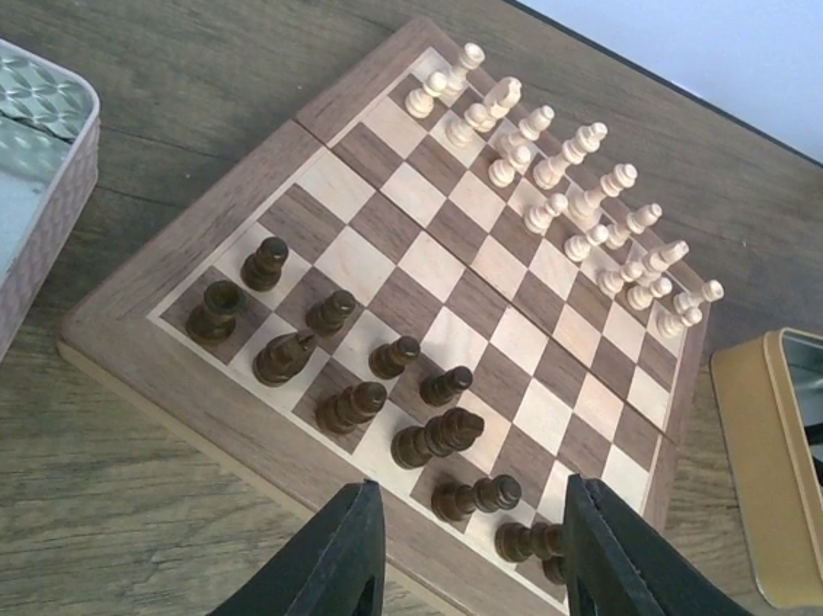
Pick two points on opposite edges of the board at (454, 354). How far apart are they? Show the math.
Physical span ≈ 28.3 cm
Endpoints: (230, 175), (662, 521)
Apparent span = √((662 − 230)² + (521 − 175)²) = 553 px
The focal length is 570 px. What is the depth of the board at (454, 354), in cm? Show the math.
Depth = focal length × physical span / apparent span = 570 × 28.3 / 553 = 29.2 cm
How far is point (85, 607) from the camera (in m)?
0.191
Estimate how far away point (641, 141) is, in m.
0.505
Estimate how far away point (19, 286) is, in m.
0.190
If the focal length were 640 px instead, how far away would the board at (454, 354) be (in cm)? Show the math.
Depth = focal length × physical span / apparent span = 640 × 28.3 / 553 = 32.8 cm
